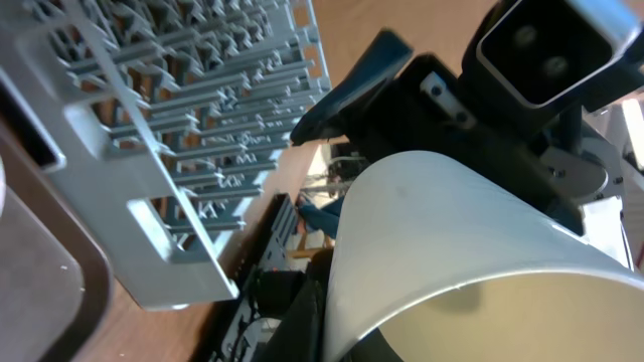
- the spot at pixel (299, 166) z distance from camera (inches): 28.5
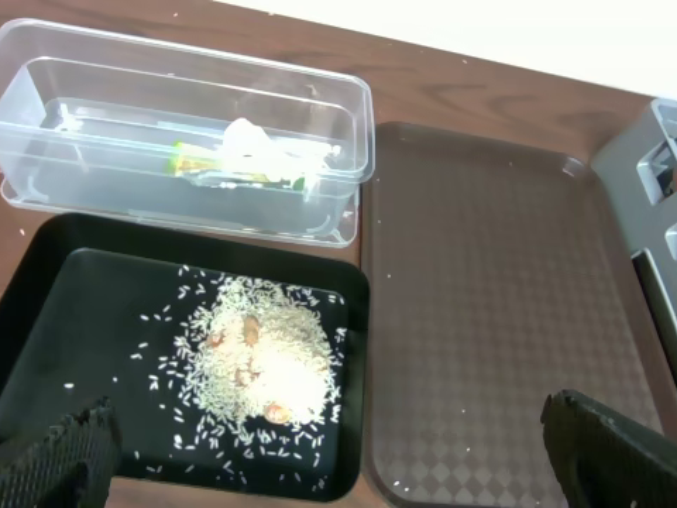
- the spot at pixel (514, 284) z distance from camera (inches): 18.4
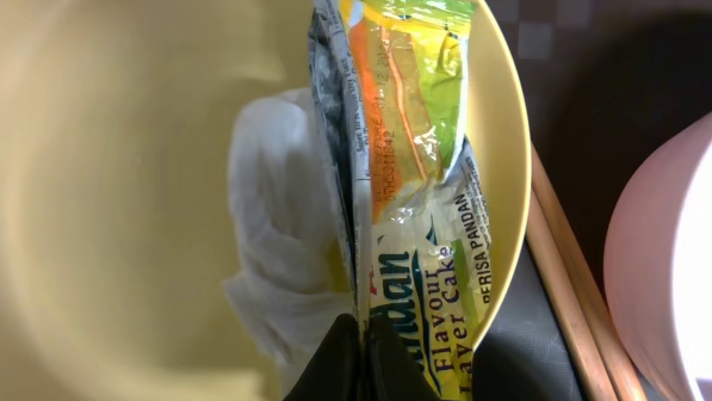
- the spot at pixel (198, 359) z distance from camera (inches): 5.0
